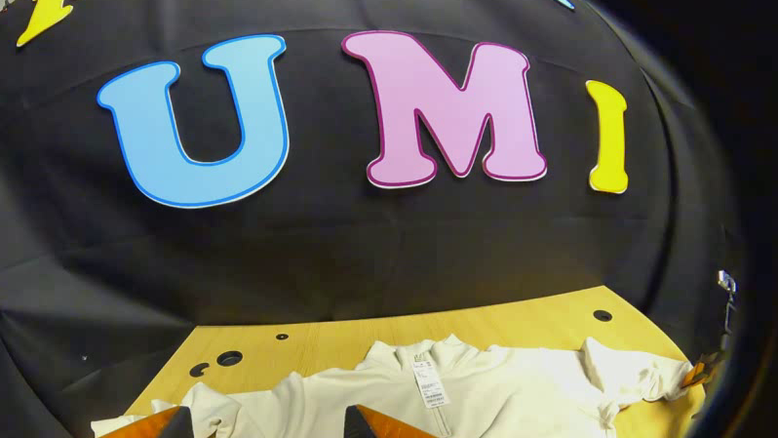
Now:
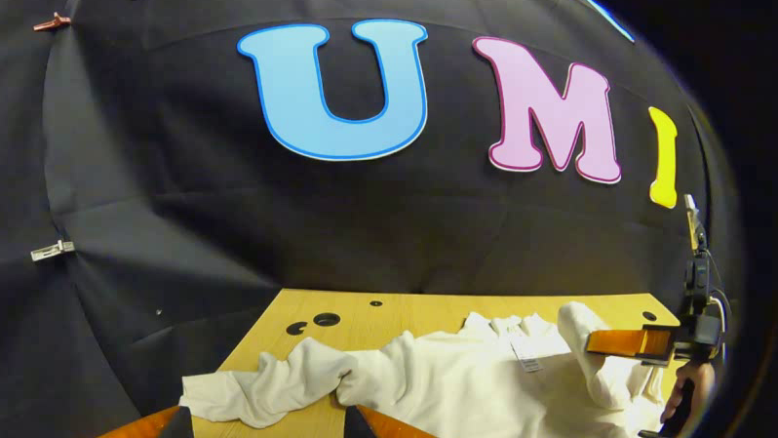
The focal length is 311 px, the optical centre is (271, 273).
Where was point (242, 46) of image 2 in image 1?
[101, 97]
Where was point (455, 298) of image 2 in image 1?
[367, 322]
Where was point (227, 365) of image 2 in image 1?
[132, 409]
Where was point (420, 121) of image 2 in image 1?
[282, 150]
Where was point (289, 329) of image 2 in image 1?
[192, 370]
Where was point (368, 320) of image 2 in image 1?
[269, 356]
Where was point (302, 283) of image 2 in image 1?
[213, 320]
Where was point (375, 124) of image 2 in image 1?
[235, 162]
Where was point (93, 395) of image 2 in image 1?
[42, 437]
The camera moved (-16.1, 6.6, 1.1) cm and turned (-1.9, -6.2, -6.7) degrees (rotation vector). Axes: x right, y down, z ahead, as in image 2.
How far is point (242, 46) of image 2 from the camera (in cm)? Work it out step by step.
Same point in image 1: (101, 97)
Lens distortion: too large to triangulate
Depth ≈ 43.1 cm
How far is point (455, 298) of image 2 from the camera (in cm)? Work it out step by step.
Same point in image 1: (367, 322)
Lens distortion: too large to triangulate
Depth ≈ 62.9 cm
